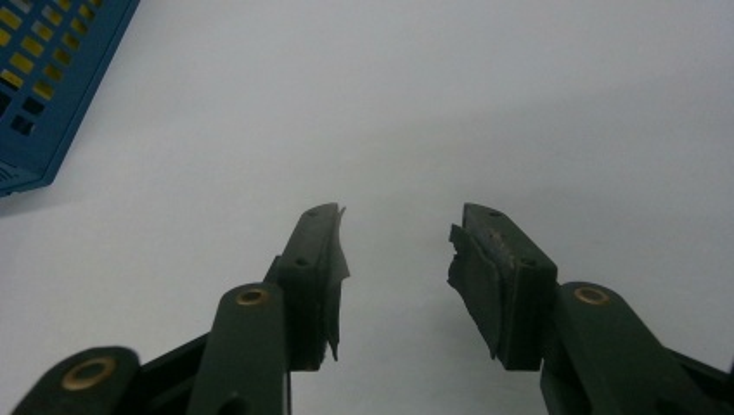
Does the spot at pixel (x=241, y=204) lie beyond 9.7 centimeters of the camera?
Yes
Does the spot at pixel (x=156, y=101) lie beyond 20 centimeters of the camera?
Yes
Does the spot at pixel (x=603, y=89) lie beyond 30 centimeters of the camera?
No
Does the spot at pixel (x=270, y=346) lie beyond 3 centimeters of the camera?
Yes
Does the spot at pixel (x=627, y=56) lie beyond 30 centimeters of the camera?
No
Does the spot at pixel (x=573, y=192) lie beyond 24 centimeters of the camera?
No
